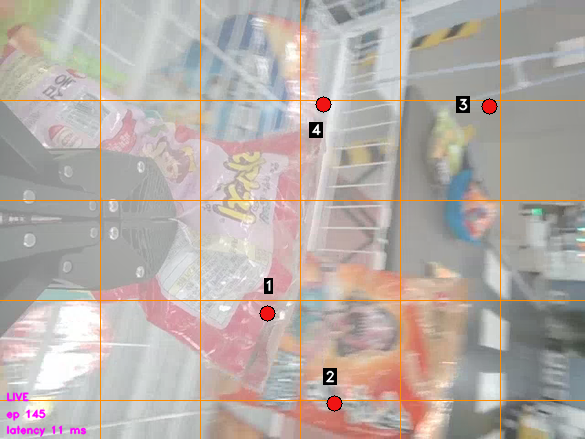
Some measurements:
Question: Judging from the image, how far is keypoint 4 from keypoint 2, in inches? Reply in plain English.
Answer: The real-world distance between keypoint 4 and keypoint 2 is approximately 14.6 inches.

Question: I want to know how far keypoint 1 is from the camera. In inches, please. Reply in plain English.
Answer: By my estimate, keypoint 1 is 7.6 inches from the camera.

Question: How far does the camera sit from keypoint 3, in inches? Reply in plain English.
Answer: The z-distance from the camera to keypoint 3 is 62.0 inches.

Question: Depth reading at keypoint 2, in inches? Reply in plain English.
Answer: Looking through the camera, keypoint 2 is about 12.0 inches away.

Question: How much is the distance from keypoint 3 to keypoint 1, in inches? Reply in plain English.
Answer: The distance of keypoint 3 from keypoint 1 is about 67.7 inches.

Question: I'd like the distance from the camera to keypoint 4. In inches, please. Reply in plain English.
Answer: From the viewpoint of this photo, keypoint 4 is 19.6 inches away.

